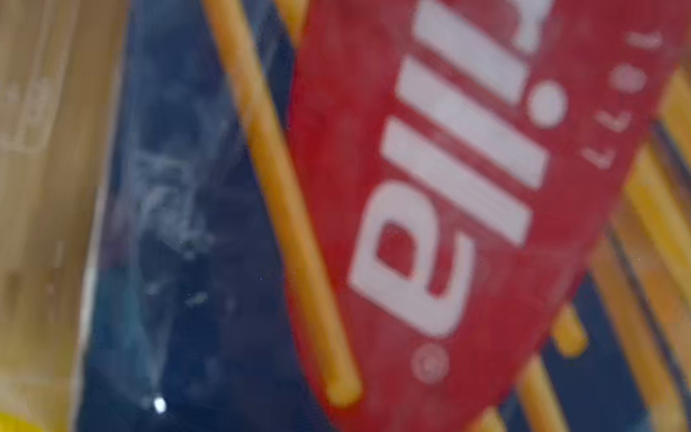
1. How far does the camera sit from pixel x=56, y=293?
~7.7 cm
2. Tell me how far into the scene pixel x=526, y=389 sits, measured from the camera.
~5.6 cm
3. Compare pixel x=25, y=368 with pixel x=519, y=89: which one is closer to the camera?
pixel x=519, y=89
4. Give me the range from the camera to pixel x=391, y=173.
~5.1 cm
